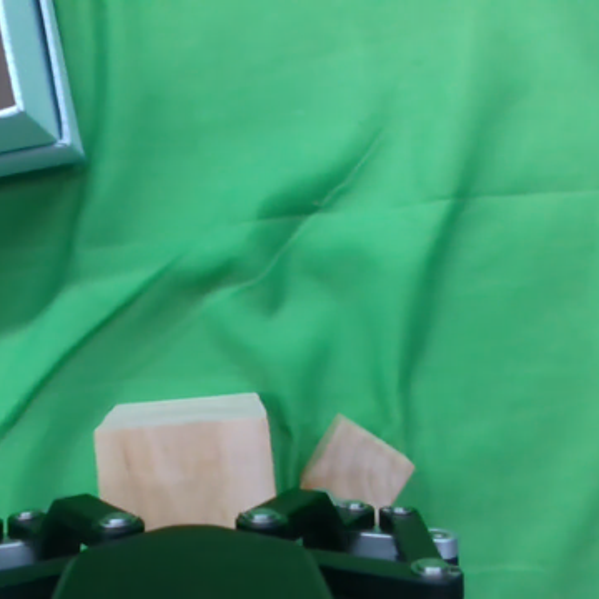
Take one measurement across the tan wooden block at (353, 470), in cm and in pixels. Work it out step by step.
Real size ~ 3.3 cm
Edges: (318, 449), (396, 496)
Apparent size = sqrt((396 - 318)**2 + (496 - 449)**2) = 91 px
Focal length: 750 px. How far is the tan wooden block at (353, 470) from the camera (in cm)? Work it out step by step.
Depth = focal length * real size / apparent size = 750 * 3.3 / 91 = 27.2 cm
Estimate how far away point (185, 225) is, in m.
0.305
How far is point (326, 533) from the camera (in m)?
0.153
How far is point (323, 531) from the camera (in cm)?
15.3
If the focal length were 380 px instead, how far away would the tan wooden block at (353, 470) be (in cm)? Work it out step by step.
Depth = focal length * real size / apparent size = 380 * 3.3 / 91 = 13.8 cm
